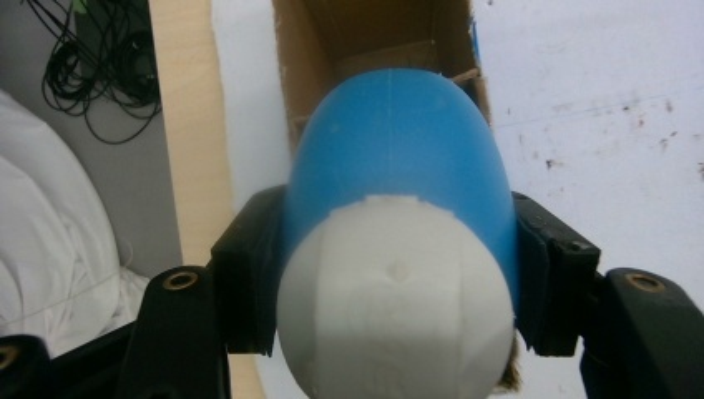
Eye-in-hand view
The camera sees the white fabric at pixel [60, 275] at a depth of 113.3 cm.
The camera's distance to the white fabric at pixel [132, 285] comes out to 113.7 cm.
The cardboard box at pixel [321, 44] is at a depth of 29.1 cm.
